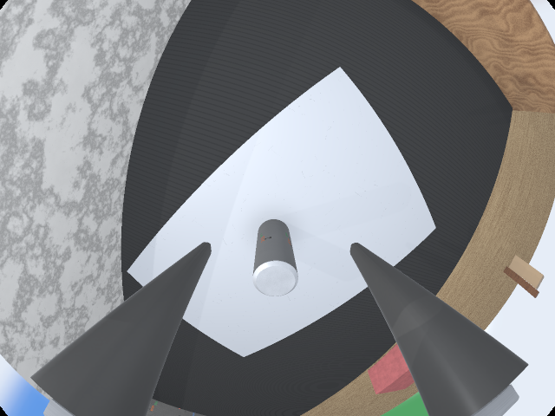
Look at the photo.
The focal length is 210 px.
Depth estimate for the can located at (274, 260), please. 22.9 centimeters from the camera.
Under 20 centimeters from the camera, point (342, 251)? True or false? false
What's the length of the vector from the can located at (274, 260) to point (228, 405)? Close to 93.3 centimeters.
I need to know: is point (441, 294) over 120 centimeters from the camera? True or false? true
